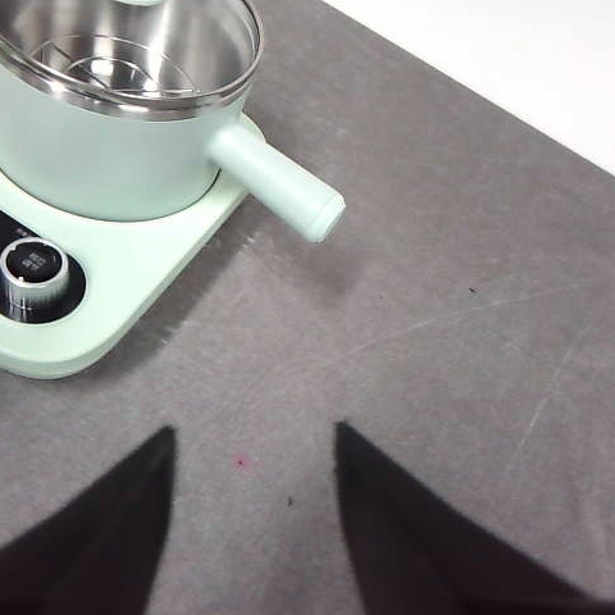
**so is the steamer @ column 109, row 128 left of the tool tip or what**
Yes.

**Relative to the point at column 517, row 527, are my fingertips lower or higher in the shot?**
Higher.

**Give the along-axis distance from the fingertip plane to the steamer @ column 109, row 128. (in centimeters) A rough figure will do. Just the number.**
20

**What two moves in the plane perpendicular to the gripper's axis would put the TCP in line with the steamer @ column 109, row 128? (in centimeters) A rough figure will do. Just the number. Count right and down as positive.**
[-7, -5]

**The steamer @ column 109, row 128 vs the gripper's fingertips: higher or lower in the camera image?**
Higher.

